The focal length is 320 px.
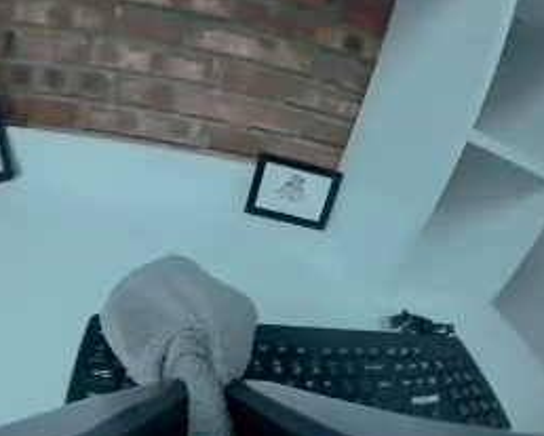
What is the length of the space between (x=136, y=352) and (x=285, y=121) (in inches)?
22.48

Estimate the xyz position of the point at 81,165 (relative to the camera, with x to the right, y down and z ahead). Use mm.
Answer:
(-319, -93, 475)

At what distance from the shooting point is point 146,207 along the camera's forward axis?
18.93 inches

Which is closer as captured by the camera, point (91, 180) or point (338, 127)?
point (91, 180)

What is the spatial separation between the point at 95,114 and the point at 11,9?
248 millimetres

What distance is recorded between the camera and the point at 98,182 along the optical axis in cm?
49.4

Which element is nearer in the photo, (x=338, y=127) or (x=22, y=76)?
(x=22, y=76)

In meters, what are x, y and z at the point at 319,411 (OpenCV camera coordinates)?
(0.015, 0.053, 0.081)

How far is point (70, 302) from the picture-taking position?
27.1 centimetres

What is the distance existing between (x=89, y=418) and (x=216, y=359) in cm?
4.5

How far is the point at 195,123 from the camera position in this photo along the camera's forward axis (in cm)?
57.2

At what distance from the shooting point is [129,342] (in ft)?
0.343

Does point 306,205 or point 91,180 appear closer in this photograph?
point 91,180

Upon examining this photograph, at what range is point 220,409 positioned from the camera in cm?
9.2

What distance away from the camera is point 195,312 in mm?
110

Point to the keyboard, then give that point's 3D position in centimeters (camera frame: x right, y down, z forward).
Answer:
(365,371), at (9.7, 15.0, 30.1)

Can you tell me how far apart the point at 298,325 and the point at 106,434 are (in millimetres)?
314

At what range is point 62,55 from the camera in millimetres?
445
